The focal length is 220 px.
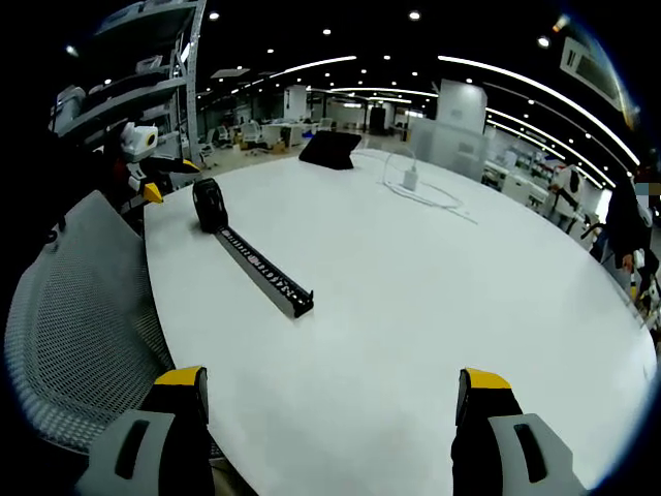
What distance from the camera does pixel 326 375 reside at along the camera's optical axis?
6.36 inches

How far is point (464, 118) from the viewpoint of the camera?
3556 millimetres

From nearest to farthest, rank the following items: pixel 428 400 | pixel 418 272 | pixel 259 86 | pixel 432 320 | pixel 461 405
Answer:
pixel 461 405, pixel 428 400, pixel 432 320, pixel 418 272, pixel 259 86

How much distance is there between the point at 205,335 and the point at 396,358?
18.1cm

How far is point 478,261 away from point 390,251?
0.506ft

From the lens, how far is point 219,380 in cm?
14.5

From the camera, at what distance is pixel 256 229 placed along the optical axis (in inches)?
12.99

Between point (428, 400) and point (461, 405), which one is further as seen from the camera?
point (428, 400)

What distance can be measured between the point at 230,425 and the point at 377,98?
6732 mm

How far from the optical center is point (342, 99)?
15.834ft

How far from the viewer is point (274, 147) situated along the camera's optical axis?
3.512 m

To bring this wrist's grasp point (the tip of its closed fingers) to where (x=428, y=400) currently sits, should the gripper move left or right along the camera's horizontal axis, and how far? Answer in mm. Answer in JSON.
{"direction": "right", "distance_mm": 74}

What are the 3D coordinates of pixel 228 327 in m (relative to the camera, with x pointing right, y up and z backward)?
(-0.102, -0.063, -0.190)

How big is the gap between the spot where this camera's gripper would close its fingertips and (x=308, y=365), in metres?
0.055

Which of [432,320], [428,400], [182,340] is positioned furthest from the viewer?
[432,320]

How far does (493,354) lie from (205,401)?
252 millimetres

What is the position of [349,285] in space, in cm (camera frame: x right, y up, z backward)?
(1.9, -2.6, -24.6)

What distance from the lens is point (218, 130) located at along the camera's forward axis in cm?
359.7

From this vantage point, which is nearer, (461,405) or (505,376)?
(461,405)

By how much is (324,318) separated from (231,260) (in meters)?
0.152

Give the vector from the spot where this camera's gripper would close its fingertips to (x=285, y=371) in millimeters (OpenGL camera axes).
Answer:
(-43, -27, -36)

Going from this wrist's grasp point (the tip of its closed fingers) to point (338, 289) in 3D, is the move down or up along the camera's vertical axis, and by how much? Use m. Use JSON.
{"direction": "up", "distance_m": 0.032}

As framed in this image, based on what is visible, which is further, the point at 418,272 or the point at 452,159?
the point at 452,159

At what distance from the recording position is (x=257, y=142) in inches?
135.64

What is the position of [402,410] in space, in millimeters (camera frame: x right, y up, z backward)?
(54, -116, -137)

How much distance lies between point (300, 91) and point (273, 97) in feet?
2.630

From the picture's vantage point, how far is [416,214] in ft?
1.352
